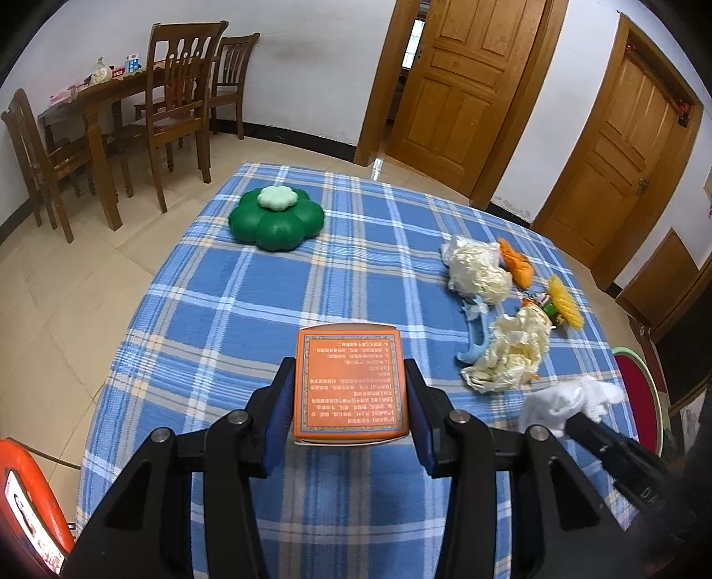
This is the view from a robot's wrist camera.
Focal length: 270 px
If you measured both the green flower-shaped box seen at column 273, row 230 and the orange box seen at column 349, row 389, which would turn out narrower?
the orange box
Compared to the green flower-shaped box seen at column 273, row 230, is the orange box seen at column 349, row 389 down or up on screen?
down
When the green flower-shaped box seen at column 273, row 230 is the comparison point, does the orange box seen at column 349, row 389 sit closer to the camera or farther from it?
closer
